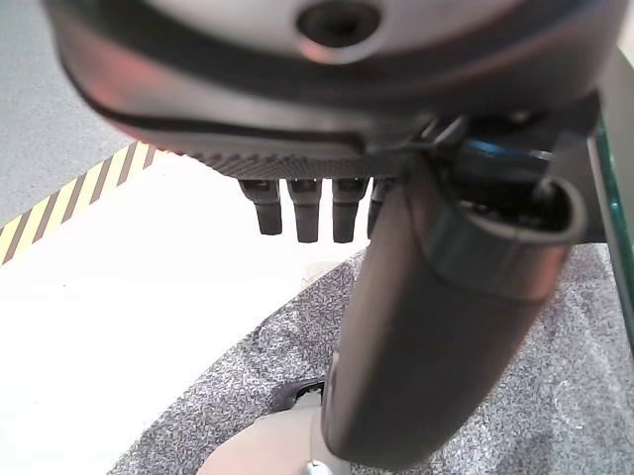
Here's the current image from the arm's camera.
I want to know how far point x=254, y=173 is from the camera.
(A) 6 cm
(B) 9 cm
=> (B)
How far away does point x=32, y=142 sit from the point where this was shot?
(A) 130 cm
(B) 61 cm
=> (B)
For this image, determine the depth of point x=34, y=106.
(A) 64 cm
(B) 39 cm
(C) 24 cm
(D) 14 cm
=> (A)
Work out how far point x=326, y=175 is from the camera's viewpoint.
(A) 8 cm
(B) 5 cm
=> (A)
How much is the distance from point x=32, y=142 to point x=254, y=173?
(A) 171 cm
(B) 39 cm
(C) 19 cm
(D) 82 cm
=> (D)
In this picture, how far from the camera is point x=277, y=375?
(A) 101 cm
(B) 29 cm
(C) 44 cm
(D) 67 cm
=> (C)
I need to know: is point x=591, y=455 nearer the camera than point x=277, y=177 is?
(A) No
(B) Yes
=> (A)
